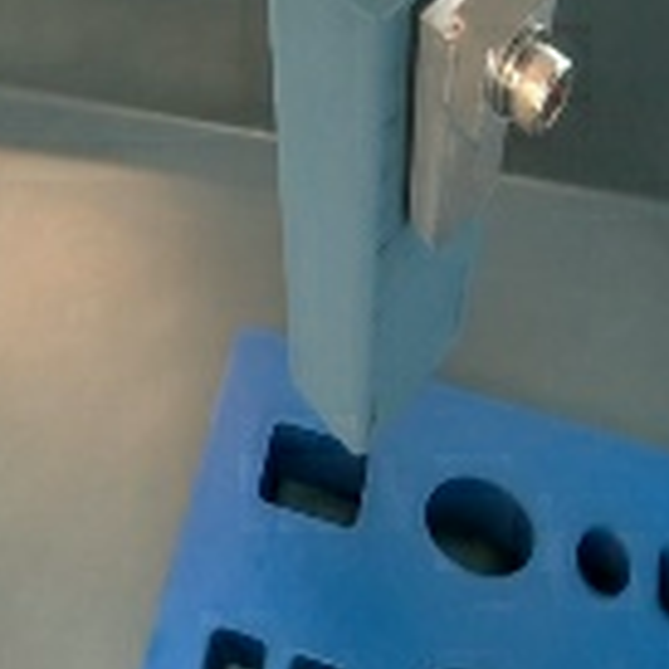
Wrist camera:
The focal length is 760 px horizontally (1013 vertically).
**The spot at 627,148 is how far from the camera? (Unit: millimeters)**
429 millimeters

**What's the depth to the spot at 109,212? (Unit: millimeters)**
437 millimeters

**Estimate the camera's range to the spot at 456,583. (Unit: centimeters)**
30.8 centimeters

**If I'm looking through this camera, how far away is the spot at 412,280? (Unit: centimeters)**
15.9 centimeters

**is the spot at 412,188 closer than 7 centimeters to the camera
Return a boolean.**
false

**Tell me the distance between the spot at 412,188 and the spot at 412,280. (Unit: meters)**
0.025 meters

